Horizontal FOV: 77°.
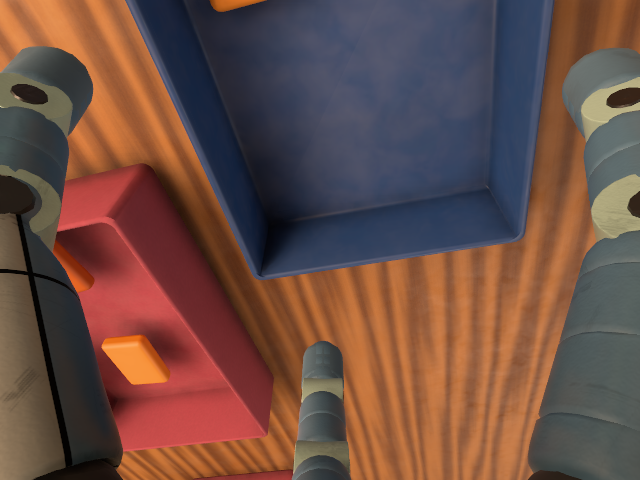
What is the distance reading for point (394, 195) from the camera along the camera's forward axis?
574 mm

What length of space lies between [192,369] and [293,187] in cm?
52.0

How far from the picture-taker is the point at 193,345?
81.3 cm

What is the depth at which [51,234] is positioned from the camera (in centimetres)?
7.0

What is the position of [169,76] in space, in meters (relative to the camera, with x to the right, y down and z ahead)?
(-0.137, -0.148, 0.366)

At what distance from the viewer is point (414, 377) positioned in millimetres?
891

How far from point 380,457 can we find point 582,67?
1255 mm

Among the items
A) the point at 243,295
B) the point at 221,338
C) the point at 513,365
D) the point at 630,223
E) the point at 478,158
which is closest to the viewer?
the point at 630,223

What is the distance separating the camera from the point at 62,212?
0.491m

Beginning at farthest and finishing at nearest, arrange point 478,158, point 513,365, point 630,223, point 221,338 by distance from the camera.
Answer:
point 513,365, point 221,338, point 478,158, point 630,223

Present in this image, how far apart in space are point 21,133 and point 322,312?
69.7 cm

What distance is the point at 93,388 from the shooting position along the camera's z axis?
5.6 centimetres

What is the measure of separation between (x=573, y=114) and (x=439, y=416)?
1.041 metres

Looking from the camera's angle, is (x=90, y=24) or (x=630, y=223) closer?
(x=630, y=223)

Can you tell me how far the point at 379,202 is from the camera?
0.582 metres

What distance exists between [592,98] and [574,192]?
0.575 meters

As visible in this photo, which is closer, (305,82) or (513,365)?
(305,82)

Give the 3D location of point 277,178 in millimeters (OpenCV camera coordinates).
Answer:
(-59, -85, 559)

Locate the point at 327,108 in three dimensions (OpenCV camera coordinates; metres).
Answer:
(0.009, -0.161, 0.494)

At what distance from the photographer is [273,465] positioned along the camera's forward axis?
47.42 inches

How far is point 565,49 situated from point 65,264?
2.324 feet

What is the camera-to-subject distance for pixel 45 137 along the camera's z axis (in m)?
0.082

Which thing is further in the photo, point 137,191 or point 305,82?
point 137,191
